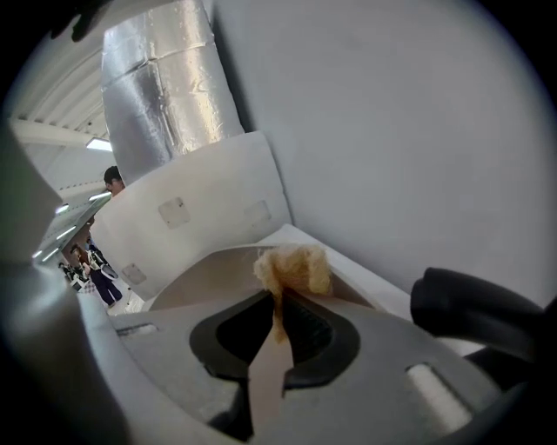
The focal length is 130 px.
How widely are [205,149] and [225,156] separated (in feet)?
0.15

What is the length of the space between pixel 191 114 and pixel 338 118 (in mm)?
351

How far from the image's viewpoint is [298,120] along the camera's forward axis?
18.7 centimetres

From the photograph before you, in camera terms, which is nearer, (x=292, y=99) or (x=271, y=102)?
(x=292, y=99)

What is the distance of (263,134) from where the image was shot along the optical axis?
0.926ft

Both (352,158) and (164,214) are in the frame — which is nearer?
(352,158)

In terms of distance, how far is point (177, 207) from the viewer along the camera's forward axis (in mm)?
241

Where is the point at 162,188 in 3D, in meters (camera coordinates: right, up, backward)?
(-0.243, 0.066, -0.216)

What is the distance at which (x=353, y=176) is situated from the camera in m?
0.15

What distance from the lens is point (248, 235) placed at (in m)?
0.34

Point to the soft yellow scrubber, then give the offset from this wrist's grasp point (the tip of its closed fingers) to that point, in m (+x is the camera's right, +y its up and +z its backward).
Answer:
(292, 264), offset (0.018, 0.016, 0.001)

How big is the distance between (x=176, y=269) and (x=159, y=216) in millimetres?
140

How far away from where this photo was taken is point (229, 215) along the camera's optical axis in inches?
11.79

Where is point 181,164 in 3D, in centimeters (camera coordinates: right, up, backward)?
(-20.3, 11.5, -22.3)

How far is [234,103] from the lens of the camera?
283 mm

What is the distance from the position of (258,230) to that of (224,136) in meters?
0.27

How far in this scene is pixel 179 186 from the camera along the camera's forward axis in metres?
0.23
